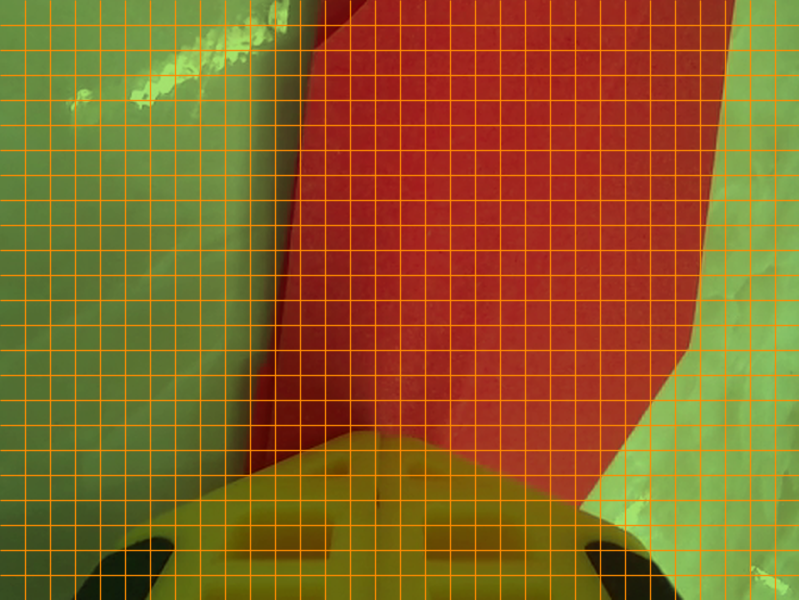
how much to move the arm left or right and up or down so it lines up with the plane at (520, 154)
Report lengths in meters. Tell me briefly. You'd go 0.021 m right and 0.038 m up.
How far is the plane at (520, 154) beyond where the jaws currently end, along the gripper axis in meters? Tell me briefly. 0.025 m forward.
